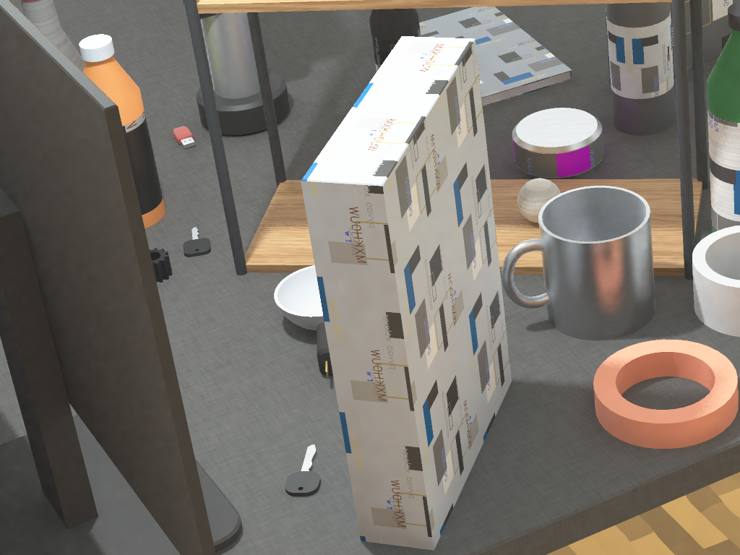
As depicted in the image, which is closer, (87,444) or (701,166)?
(87,444)

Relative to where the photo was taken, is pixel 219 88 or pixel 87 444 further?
pixel 219 88

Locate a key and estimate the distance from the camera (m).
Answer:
(304,478), 1.492 m

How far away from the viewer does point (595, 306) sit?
158.4cm

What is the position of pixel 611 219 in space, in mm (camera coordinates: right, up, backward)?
(202, 49, -1638)

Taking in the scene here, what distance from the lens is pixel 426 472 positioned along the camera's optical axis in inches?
54.19

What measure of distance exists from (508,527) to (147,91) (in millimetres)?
851

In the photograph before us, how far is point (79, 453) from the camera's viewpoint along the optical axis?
1440mm

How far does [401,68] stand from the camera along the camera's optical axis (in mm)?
1381

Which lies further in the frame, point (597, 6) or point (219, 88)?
point (597, 6)

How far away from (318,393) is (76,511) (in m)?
0.233

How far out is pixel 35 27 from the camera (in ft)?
3.737

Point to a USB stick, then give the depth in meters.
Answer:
(183, 136), 1.982 meters

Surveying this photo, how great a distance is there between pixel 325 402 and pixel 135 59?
2.366ft

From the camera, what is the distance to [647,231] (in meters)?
1.574

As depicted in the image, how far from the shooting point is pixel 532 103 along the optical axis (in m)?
1.965

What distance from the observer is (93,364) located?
1.297 metres

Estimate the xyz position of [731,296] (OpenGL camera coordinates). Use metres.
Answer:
(0.290, -0.015, -1.564)

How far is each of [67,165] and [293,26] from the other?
1058 millimetres
